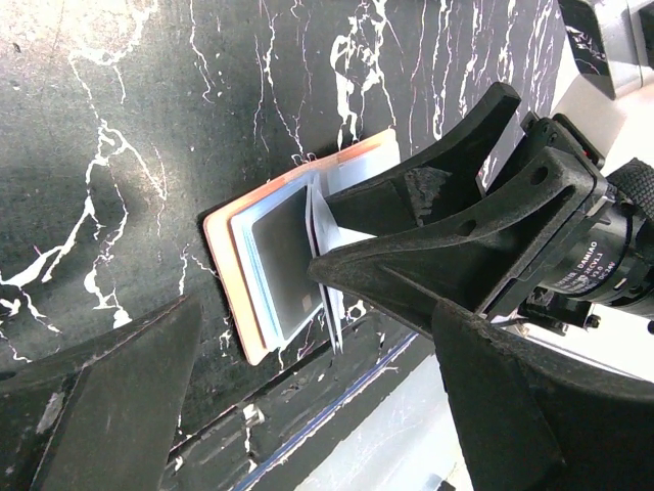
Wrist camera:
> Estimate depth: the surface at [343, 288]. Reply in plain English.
The distance from the camera to the surface at [343, 288] is 20.2 centimeters.
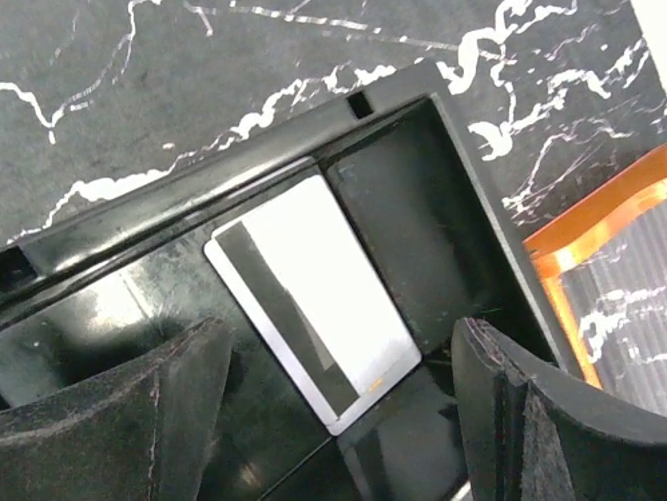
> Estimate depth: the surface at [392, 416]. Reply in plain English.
The distance from the camera to the surface at [392, 416] is 20.1 centimeters.
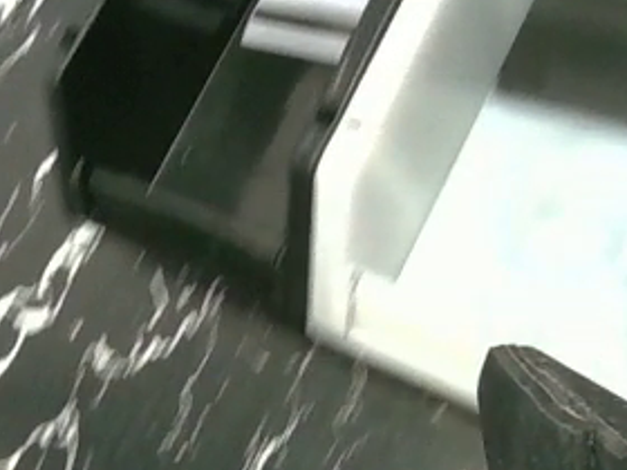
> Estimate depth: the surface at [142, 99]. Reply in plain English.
The distance from the camera to the surface at [142, 99] is 36.1 centimeters.
